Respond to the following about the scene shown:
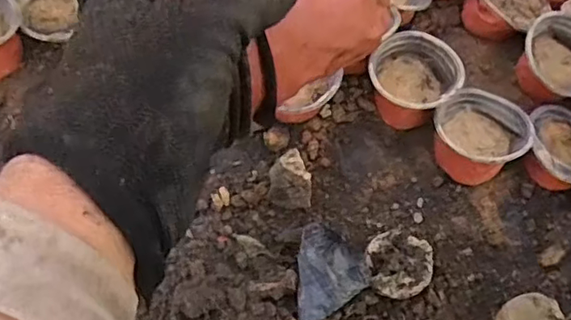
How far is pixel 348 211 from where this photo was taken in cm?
64.0

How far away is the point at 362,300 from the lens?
589 mm

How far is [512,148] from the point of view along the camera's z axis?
633 millimetres

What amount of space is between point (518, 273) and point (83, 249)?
57.2cm

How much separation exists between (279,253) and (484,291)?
8.72 inches

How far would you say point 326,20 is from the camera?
25.4 cm

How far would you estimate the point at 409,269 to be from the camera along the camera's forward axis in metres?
0.574

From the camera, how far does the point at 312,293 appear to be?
1.845 ft

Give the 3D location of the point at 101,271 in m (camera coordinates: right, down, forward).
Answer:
(-0.050, 0.030, 0.159)

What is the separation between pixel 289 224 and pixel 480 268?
21.2 centimetres

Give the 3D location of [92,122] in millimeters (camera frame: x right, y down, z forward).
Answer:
(-54, -11, 164)

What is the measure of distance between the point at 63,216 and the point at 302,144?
20.33 inches

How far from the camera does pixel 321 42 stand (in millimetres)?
258

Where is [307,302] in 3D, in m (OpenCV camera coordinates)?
(0.021, 0.138, 0.563)

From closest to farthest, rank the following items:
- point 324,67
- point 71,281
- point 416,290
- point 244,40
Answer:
point 71,281
point 244,40
point 324,67
point 416,290

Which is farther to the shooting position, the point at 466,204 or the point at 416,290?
the point at 466,204

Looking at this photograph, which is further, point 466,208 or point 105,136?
point 466,208

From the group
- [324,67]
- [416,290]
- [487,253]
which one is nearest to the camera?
[324,67]

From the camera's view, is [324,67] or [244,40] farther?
[324,67]

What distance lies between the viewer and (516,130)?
62.6cm

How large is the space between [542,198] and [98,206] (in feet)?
1.962

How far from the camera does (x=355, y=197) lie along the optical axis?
647 mm
